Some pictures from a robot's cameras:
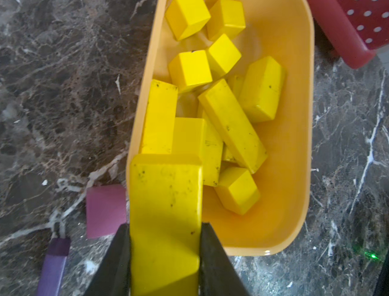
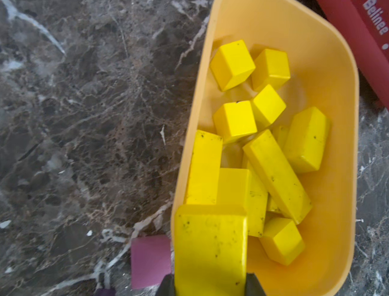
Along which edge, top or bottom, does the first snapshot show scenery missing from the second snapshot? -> Bottom.
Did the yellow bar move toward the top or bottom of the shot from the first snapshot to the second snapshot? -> Bottom.
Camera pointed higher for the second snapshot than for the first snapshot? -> Yes.
